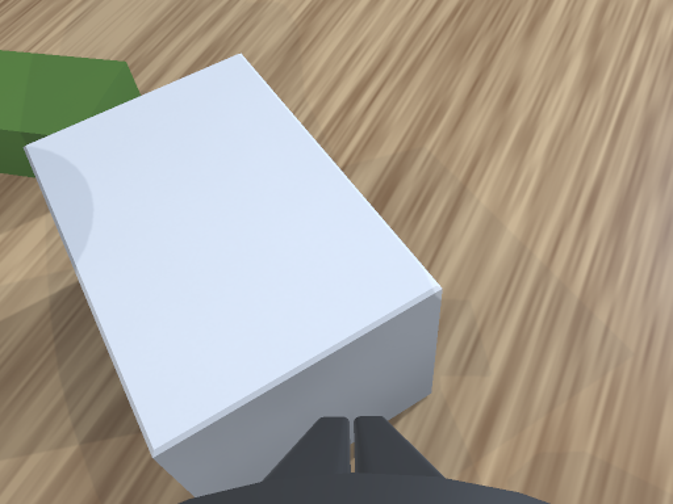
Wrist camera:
I need to center on the box seen at (234,274). Shift left or right? Reply in plain English. -> With respect to the fingers, the box seen at (234,274) is located on the left.
I need to center on the block seen at (53,99). Shift left or right? Reply in plain English. -> With respect to the fingers, the block seen at (53,99) is located on the left.
I need to center on point (141,314). Shift left or right? Reply in plain English. -> With respect to the fingers, point (141,314) is located on the left.
